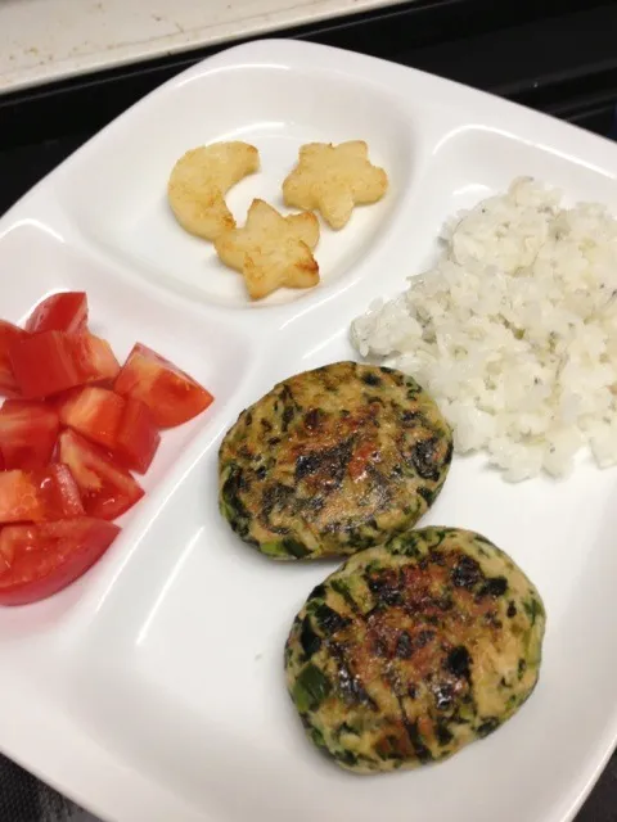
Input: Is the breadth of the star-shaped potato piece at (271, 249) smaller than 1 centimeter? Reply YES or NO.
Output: NO
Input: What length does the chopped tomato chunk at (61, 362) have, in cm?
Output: 3.3
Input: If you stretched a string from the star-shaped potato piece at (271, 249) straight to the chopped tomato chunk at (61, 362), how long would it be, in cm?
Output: 8.4
